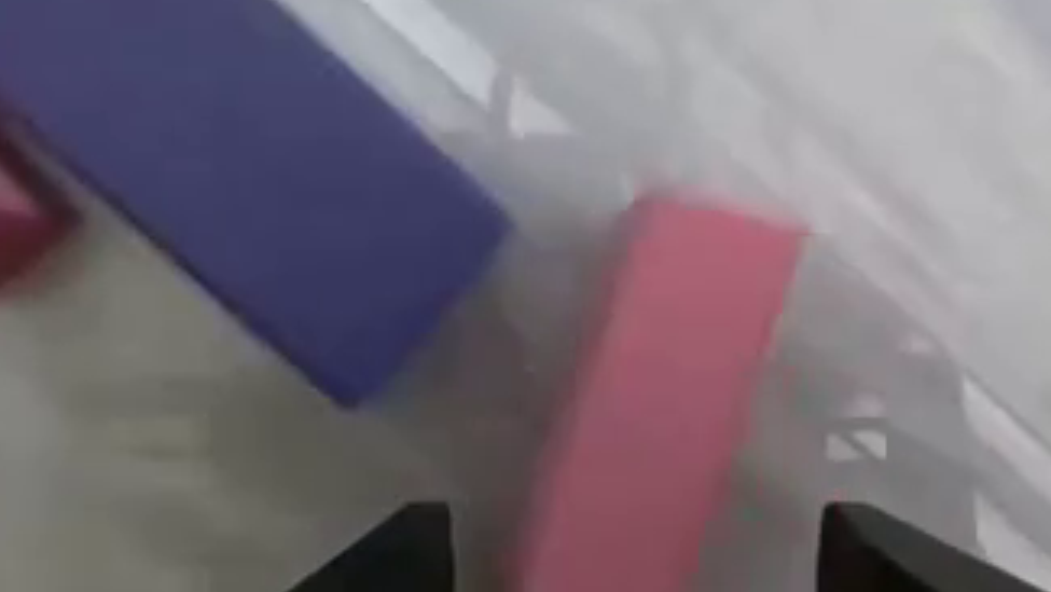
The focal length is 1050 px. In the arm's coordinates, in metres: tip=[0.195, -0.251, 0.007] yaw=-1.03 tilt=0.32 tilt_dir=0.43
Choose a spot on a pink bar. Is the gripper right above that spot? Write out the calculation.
Pink bar: at (619, 496)
Going straight down, the gripper lands at: (627, 556)
Gap right in the picture ≈ -0.002 m
Gap up in the picture ≈ 0.008 m
Picture right, in the arm's axes = (cos(yaw), sin(yaw)) = (cos(-1.03), sin(-1.03)) = (0.515, -0.857)
Picture up, in the arm's axes = (-sin(yaw), cos(yaw)) = (0.857, 0.515)
Move = gap right × picture right + gap up × picture up = -0.002 × (0.515, -0.857) + 0.008 × (0.857, 0.515) = (0.006, 0.006) m
New position = tip + move = (0.195, -0.251) + (0.006, 0.006) = (0.201, -0.245) m
Length of the move = √(0.006² + 0.006²) = 0.008 m
Lined up (within 0.02 m)? 0.008 < 0.02, so yes
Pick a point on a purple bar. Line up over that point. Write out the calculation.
Purple bar: at (137, 72)
Going straight down, the gripper lands at: (627, 556)
Gap right in the picture ≈ -0.047 m
Gap up in the picture ≈ 0.048 m
Picture right, in the arm's axes = (cos(yaw), sin(yaw)) = (cos(-1.03), sin(-1.03)) = (0.515, -0.857)
Picture up, in the arm's axes = (-sin(yaw), cos(yaw)) = (0.857, 0.515)
Move = gap right × picture right + gap up × picture up = -0.047 × (0.515, -0.857) + 0.048 × (0.857, 0.515) = (0.017, 0.065) m
New position = tip + move = (0.195, -0.251) + (0.017, 0.065) = (0.212, -0.186) m
Length of the move = √(0.017² + 0.065²) = 0.067 m
Lined up to begin with (within 0.02 m)? 0.067 ≥ 0.02, so no
